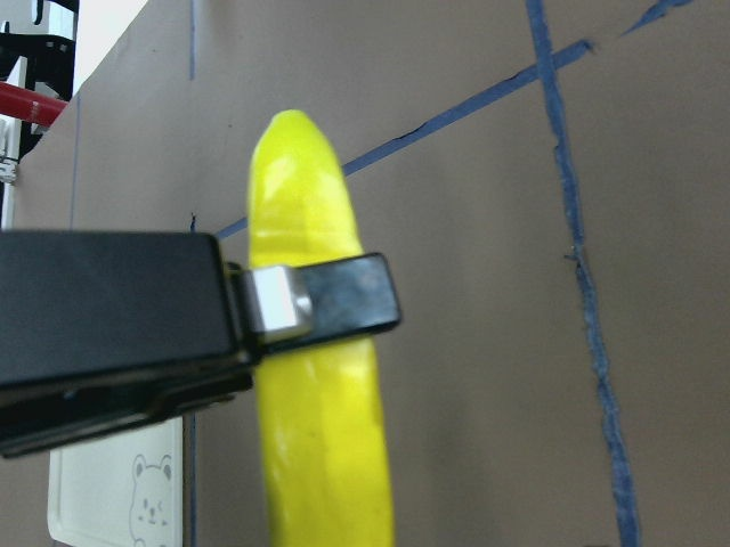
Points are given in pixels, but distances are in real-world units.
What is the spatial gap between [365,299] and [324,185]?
3.9 cm

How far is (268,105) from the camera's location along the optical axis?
48.8cm

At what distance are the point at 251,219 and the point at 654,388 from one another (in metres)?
0.20

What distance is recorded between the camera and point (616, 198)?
10.22 inches

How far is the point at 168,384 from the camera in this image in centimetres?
12.9

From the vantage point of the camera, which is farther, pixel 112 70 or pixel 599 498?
pixel 112 70

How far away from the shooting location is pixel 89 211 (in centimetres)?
80.4

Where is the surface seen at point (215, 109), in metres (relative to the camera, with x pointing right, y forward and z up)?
(-0.161, 0.560, 0.172)

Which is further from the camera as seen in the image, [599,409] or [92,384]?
[599,409]

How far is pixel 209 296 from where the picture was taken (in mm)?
111

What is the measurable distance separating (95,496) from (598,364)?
25.44 inches

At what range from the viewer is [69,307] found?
3.85 inches

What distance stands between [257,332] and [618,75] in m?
0.24

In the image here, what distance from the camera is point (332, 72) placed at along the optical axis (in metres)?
0.43

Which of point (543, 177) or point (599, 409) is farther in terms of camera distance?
point (543, 177)

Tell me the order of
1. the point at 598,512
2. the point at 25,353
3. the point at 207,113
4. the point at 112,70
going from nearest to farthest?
the point at 25,353, the point at 598,512, the point at 207,113, the point at 112,70

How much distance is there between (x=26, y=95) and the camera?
108.6 cm

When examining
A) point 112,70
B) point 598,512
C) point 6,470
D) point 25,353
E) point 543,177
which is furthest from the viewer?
point 6,470

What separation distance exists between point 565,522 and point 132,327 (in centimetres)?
24.0

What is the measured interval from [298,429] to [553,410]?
0.596 ft

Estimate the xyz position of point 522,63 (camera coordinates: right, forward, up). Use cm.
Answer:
(9.0, 30.5, 12.1)

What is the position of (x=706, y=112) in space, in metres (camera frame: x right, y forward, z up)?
(0.153, 0.236, 0.072)

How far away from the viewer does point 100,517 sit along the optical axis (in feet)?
2.09
